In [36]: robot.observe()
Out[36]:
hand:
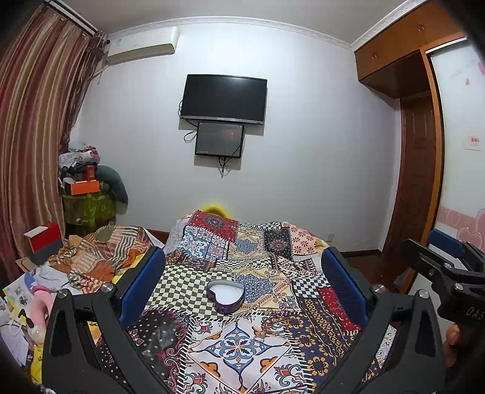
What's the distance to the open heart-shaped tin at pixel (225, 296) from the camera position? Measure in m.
Around 0.42m.

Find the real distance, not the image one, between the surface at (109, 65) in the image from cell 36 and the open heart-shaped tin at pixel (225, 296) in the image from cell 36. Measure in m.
I get 2.52m.

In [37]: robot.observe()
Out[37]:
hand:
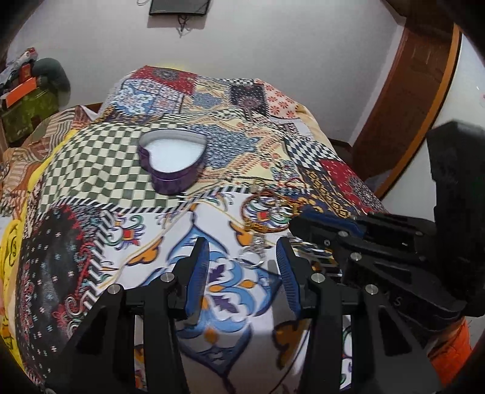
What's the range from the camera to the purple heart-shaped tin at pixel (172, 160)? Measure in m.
About 0.22m.

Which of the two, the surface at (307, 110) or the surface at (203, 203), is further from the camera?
the surface at (307, 110)

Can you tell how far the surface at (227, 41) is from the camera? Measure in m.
I'd say 1.01m.

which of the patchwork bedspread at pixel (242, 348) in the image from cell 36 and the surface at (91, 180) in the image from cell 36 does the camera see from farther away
The surface at (91, 180) in the image from cell 36, it's more distant.

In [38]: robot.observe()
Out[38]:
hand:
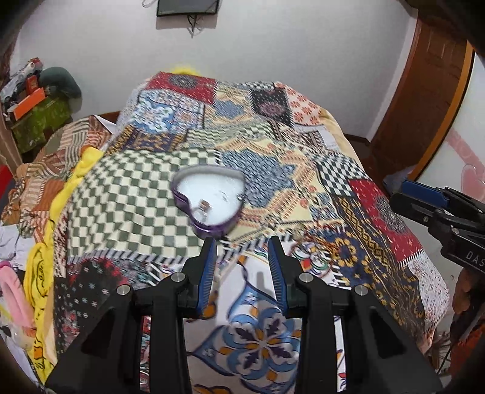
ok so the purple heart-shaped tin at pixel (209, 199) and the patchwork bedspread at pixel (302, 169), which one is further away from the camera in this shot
The patchwork bedspread lies farther out.

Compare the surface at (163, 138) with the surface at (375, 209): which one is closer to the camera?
Going with the surface at (375, 209).

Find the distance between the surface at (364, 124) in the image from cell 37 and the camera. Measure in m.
1.72m.

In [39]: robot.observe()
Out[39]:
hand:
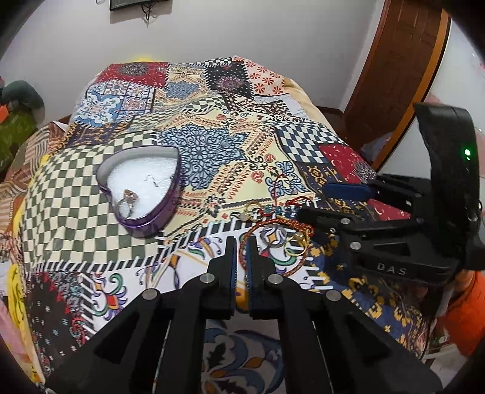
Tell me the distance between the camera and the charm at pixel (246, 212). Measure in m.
The charm at pixel (246, 212) sits about 0.16m away.

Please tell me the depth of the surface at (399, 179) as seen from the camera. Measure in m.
Estimated at 0.15m.

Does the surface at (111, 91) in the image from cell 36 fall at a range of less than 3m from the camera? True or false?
True

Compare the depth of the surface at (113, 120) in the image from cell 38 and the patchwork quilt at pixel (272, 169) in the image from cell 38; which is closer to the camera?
It looks like the patchwork quilt at pixel (272, 169) in the image from cell 38 is nearer.

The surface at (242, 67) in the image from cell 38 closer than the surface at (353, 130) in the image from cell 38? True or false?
True

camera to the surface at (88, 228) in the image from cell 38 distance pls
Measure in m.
Roughly 0.19m from the viewpoint.

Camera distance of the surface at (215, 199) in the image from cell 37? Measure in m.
I'd say 0.18m.

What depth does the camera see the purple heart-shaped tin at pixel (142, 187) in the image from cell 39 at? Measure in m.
It's 0.17m away.

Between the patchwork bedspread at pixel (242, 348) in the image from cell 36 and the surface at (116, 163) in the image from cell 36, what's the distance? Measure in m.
approx 1.92m

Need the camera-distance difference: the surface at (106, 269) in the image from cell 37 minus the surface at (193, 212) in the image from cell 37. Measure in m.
Roughly -0.05m.

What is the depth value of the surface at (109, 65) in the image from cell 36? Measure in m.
The surface at (109, 65) in the image from cell 36 sits about 1.34m away.

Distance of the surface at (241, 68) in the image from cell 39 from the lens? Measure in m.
0.57m, roughly.

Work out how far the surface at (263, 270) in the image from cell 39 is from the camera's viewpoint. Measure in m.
0.09m, roughly.

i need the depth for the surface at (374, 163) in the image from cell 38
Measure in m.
Approximately 1.64m.

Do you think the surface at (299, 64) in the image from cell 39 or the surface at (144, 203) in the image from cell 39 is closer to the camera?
The surface at (144, 203) in the image from cell 39 is nearer.

